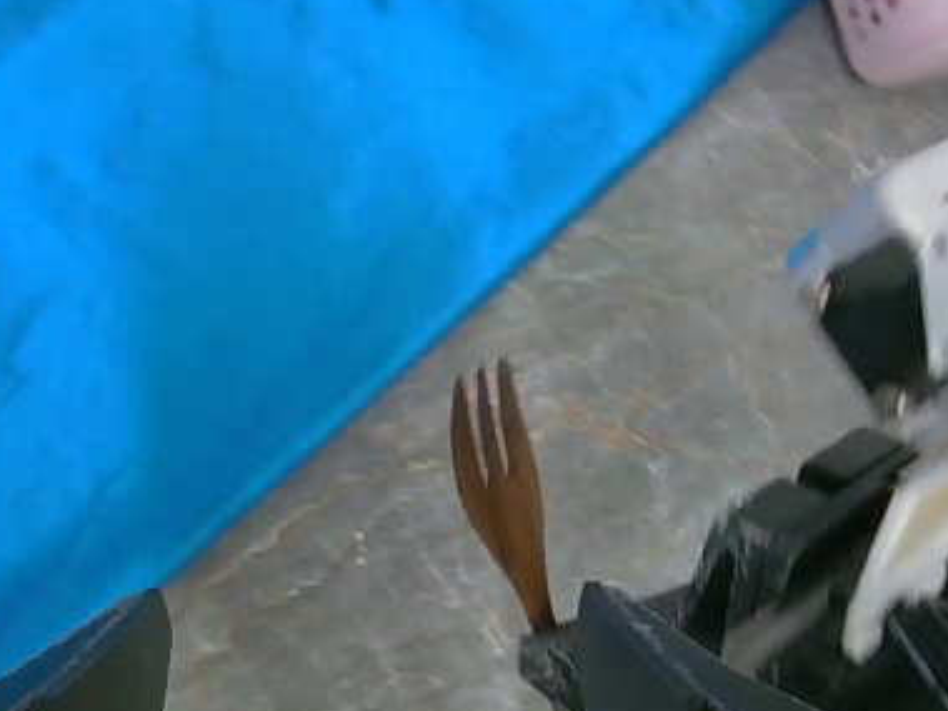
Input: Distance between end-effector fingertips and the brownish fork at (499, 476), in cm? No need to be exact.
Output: 13 centimetres
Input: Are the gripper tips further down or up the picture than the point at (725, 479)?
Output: down
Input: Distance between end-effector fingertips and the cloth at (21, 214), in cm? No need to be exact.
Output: 28 centimetres
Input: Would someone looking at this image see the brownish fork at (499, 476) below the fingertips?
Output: no
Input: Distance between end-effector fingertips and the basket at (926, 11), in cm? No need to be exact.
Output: 37 centimetres
